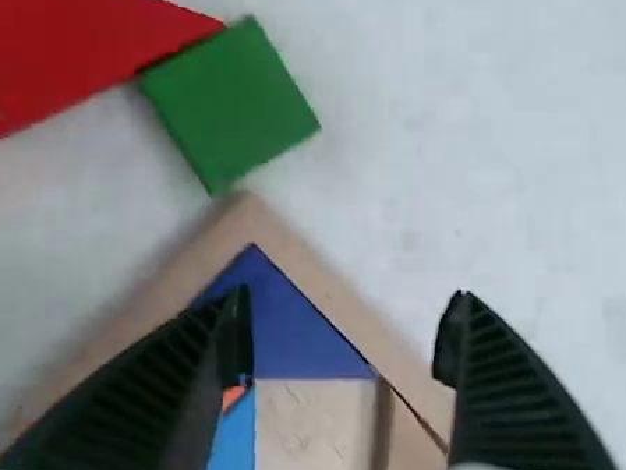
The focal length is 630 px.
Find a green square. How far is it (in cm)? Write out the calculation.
Position in the image: (229, 103)
Endpoints: (192, 45), (265, 163)
Span in pixels = √((265 − 192)² + (163 − 45)²) = 139 px
Actual span ≈ 3.6 cm
Distance from the camera = focal length × actual span ÷ span in pixels = 630 × 3.6 ÷ 139 = 16.3 cm
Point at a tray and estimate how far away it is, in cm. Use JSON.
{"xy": [313, 271], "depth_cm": 17.1}
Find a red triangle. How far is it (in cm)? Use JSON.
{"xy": [18, 20], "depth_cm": 16.3}
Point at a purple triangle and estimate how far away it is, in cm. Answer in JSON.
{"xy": [289, 325], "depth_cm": 17.0}
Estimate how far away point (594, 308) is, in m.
0.188
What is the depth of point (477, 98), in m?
0.183
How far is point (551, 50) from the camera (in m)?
0.185
